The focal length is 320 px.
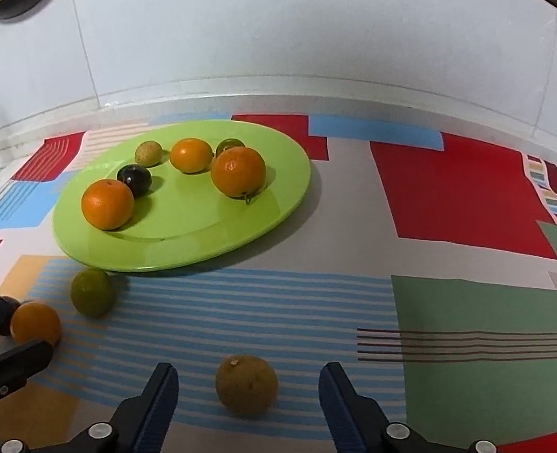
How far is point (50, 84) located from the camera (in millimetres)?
333

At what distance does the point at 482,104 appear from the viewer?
1.033 feet

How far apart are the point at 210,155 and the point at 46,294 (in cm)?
17.3

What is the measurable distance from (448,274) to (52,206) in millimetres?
349

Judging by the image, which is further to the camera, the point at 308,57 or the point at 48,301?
the point at 308,57

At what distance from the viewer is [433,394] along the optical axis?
0.129 meters

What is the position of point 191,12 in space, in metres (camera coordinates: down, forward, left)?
(-0.243, 0.286, 0.086)

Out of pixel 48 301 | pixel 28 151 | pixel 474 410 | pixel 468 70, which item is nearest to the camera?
pixel 474 410

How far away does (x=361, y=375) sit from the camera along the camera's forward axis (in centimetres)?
13.9

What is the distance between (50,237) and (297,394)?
235 mm

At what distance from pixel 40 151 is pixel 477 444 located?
1.677 ft

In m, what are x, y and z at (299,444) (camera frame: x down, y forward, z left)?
(0.093, 0.113, -0.011)

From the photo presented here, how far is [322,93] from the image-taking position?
33.5 centimetres

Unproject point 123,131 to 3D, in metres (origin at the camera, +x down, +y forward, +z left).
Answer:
(-0.126, 0.351, 0.187)

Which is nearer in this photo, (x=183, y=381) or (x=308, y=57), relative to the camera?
(x=183, y=381)

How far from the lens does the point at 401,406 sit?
0.413ft

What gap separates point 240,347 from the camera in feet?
0.495

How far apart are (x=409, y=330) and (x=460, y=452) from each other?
0.103 meters

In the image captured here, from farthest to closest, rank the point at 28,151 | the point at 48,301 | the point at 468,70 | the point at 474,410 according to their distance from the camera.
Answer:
the point at 28,151, the point at 468,70, the point at 48,301, the point at 474,410

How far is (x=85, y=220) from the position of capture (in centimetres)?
21.6

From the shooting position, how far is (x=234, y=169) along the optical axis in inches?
8.68

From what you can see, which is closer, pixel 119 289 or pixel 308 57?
pixel 119 289

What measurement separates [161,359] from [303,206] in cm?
14.9
